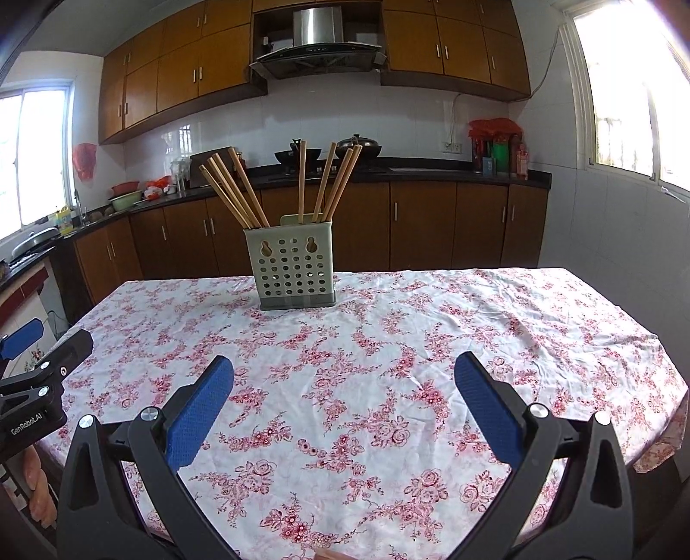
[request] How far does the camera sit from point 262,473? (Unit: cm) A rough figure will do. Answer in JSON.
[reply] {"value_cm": 18}
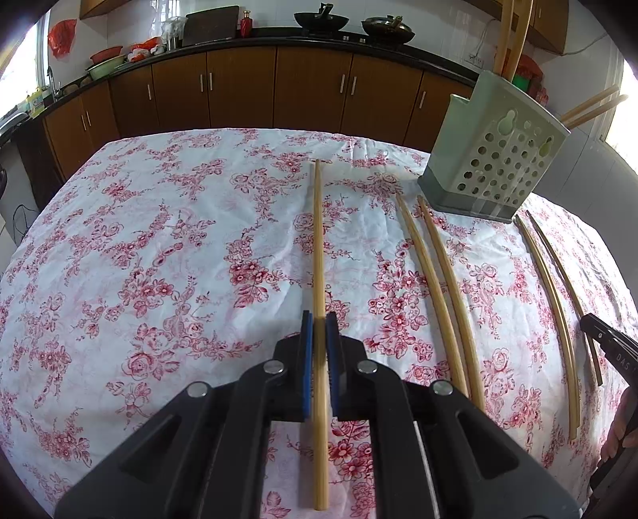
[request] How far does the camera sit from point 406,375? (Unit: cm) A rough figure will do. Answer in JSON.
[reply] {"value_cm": 11}
